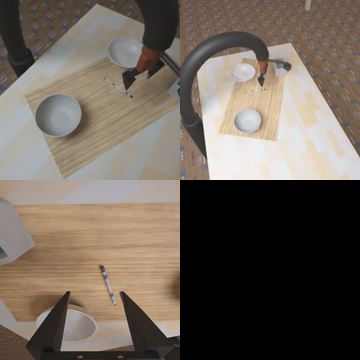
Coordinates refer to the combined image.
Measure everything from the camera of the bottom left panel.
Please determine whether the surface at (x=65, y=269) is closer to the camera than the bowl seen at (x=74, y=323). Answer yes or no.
yes

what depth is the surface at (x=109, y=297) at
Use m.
It's 0.251 m away.

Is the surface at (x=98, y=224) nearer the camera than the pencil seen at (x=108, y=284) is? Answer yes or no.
yes

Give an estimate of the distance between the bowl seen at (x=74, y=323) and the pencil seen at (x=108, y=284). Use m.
0.176 m or so.

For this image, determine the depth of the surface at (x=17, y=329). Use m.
Maybe 0.333 m.

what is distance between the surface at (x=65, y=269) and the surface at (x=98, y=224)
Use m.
~0.106 m

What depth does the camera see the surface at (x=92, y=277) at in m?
The camera is 0.217 m from the surface at (x=92, y=277).

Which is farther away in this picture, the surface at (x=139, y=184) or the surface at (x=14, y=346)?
I think the surface at (x=14, y=346).

